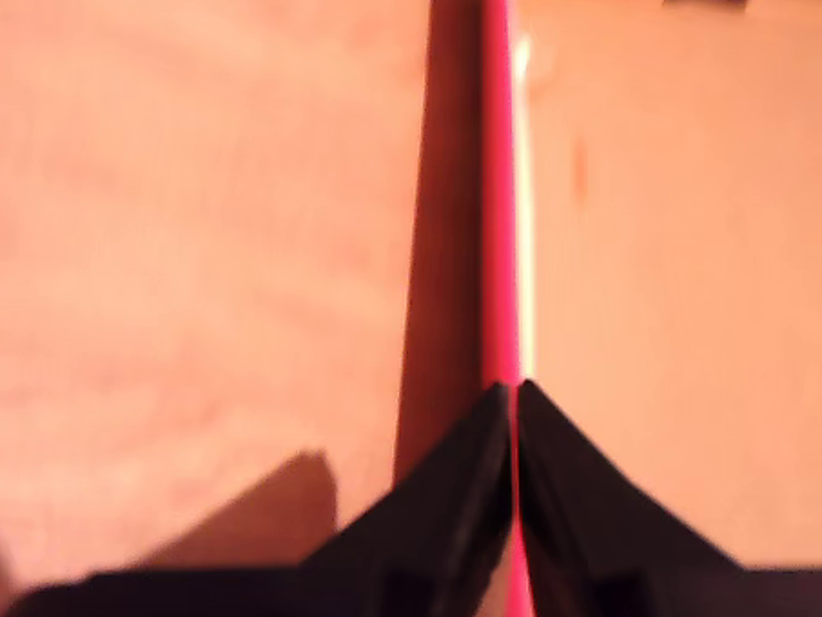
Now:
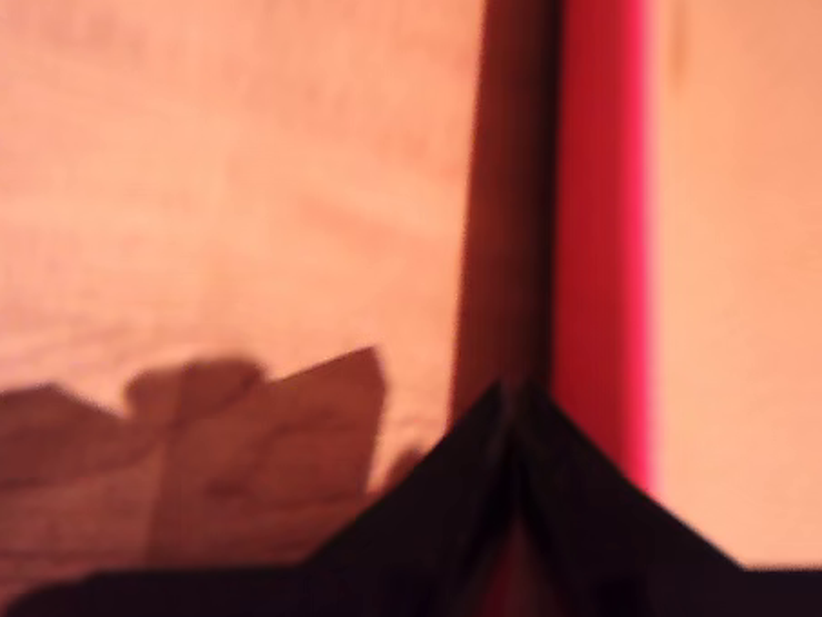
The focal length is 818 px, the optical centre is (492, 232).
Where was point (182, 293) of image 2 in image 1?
[155, 350]
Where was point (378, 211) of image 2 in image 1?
[326, 304]
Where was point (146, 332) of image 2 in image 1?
[123, 375]
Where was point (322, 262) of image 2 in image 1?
[275, 337]
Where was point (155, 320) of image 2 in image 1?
[131, 367]
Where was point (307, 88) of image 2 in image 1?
[266, 216]
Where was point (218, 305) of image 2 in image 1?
[184, 362]
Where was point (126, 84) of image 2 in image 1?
[121, 210]
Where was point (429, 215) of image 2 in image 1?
[373, 309]
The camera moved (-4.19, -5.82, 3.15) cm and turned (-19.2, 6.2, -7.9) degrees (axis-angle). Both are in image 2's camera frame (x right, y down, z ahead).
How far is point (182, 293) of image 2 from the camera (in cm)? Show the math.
Match in image 1: (155, 350)
Lens distortion: small
Corrected for the turn = (155, 350) rotated by (19.2, -6.2, 7.9) degrees = (44, 15)
Parallax in y = 15 - 293 = -278 px
Pixels from centre = 15 - 232 = -217 px
Depth = (focal length * move down - pixels from centre * move ahead) / parallax = (818 * (-5.82) - (-217) * 3.15) / (-278) = (-4760.76 - (-683.55)) / (-278) = -4077.21 / (-278) = 14.7 cm
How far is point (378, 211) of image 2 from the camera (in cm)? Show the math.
Match in image 1: (326, 304)
Lens distortion: small
Corrected for the turn = (326, 304) rotated by (19.2, -6.2, 7.9) degrees = (235, -8)
Parallax in y = -8 - 211 = -219 px
Pixels from centre = -8 - 232 = -240 px
Depth = (focal length * move down - pixels from centre * move ahead) / parallax = (818 * (-5.82) - (-240) * 3.15) / (-219) = (-4760.76 - (-756)) / (-219) = -4004.76 / (-219) = 18.3 cm
